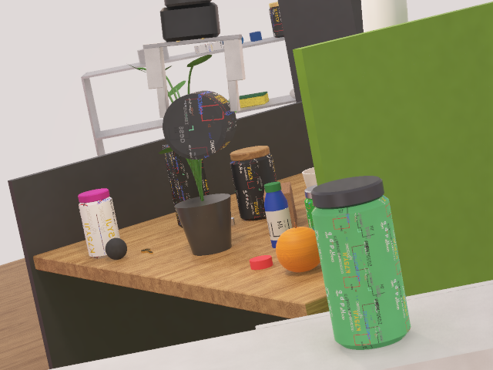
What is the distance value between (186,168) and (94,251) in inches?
10.19

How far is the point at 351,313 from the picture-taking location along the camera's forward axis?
1114 mm

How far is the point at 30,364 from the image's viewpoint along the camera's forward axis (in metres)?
4.893

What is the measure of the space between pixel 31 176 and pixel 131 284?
1.481 ft

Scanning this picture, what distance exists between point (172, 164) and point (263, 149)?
18.8 centimetres

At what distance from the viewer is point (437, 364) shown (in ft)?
3.490

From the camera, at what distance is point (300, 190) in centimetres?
287.7

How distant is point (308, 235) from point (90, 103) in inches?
93.34

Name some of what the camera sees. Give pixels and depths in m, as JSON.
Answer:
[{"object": "ball", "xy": [115, 248], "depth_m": 2.488}, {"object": "jar", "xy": [199, 125], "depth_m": 1.710}]

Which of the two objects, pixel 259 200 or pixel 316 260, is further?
pixel 259 200

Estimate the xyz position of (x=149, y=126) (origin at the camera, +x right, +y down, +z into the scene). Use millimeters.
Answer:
(-332, -201, 4391)

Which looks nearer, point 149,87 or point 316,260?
point 149,87

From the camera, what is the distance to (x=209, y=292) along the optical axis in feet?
7.075

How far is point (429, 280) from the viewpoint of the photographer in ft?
6.298

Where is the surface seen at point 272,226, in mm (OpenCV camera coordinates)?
(47, 75, 2338)

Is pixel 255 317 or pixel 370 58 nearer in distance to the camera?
pixel 370 58

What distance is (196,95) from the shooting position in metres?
1.709

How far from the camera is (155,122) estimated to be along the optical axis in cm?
447.1
